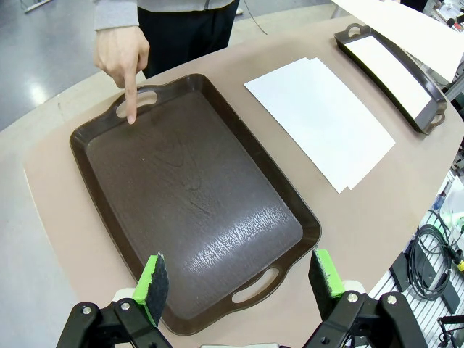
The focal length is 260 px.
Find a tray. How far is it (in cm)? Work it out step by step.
Location: (184, 186)
Edges: (117, 247), (264, 149)
Size in the image = √((264 − 117)² + (247 − 149)²) = 177 px
Real size ≈ 28.9 cm
Depth = focal length × real size / size in the image = 260 × 28.9 / 177 = 42.5 cm
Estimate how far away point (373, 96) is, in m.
0.597
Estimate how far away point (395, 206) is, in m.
0.482
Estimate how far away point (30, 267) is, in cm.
107.7
